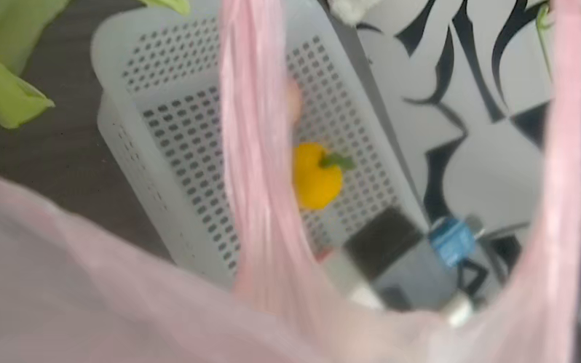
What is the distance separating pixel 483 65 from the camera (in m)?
0.70

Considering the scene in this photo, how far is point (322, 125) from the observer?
1.829ft

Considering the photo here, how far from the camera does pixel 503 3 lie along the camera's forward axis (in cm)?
65.7

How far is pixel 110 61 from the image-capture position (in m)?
0.36

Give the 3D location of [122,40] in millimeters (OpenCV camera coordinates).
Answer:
(-113, -93, 369)

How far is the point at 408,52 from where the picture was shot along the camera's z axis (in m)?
0.78

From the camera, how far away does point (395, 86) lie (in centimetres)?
81.4

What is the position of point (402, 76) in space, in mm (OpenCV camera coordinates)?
(193, -168, 800)

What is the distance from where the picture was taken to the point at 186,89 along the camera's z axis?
0.51m

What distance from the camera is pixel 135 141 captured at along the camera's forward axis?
13.97 inches

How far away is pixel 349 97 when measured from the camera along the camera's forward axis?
535mm
